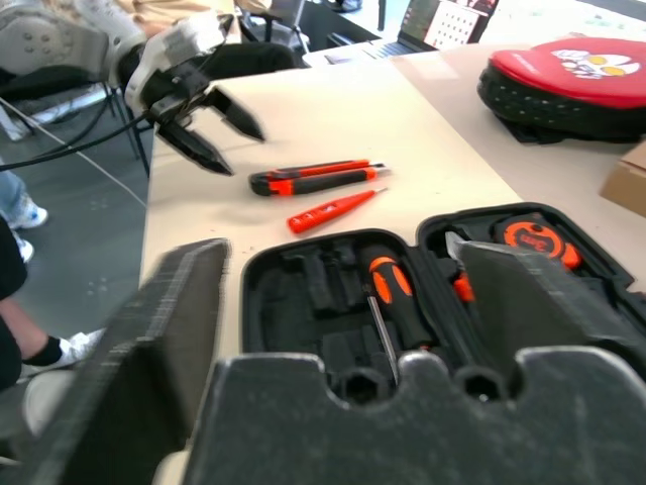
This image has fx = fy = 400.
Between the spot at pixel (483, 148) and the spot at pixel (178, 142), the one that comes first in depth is the spot at pixel (178, 142).
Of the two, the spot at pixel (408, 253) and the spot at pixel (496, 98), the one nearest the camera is the spot at pixel (408, 253).
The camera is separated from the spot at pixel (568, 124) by 18.4 inches.
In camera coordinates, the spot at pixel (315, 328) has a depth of 12.0 inches.
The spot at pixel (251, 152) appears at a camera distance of 19.6 inches.
